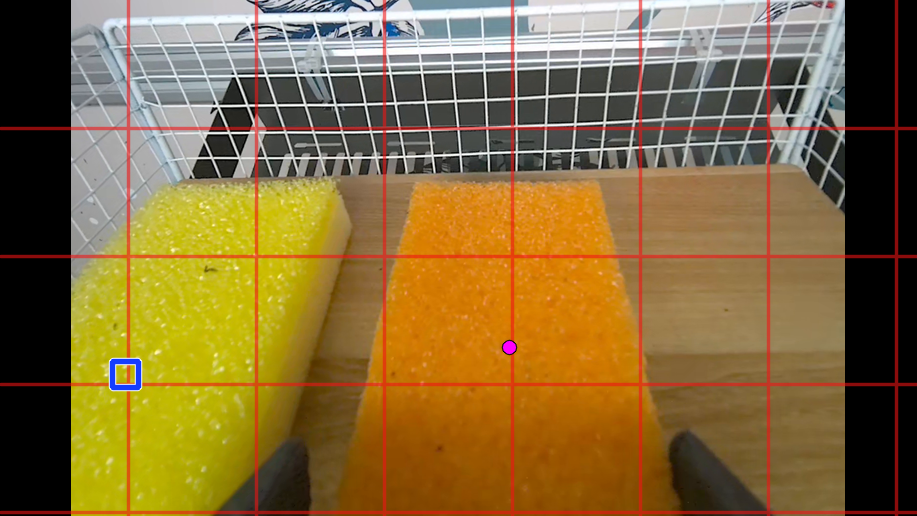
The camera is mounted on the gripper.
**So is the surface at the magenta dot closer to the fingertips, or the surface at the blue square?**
the surface at the magenta dot

